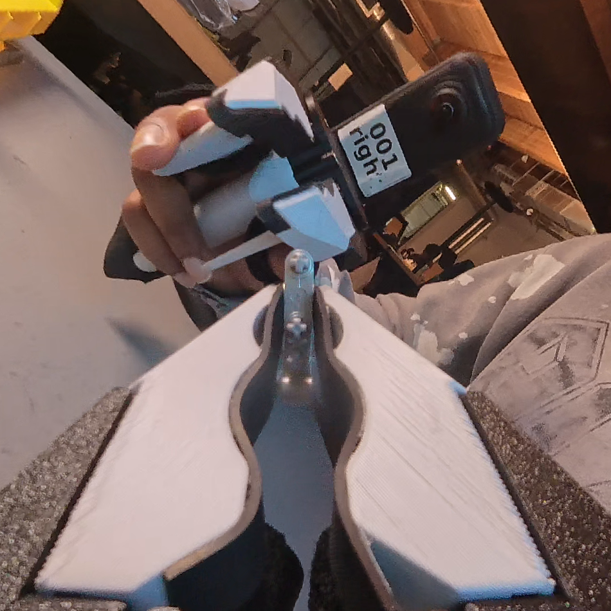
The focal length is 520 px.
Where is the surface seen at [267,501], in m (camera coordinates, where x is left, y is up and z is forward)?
(0.021, -0.113, 0.285)

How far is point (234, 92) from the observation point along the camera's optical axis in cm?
15.4

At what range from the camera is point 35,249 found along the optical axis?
0.285m

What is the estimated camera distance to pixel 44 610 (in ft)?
0.193

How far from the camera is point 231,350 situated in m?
0.106

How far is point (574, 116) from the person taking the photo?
4577 mm

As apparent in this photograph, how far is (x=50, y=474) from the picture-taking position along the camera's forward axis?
0.077 m

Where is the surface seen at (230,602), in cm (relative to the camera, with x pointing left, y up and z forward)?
(1.0, -4.2, 6.9)

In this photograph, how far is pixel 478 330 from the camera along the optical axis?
1.426 ft

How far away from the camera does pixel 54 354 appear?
23.5 centimetres

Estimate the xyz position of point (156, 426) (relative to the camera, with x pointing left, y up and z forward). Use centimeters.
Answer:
(2.5, -2.1, 8.7)

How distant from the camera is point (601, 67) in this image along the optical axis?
407.1cm
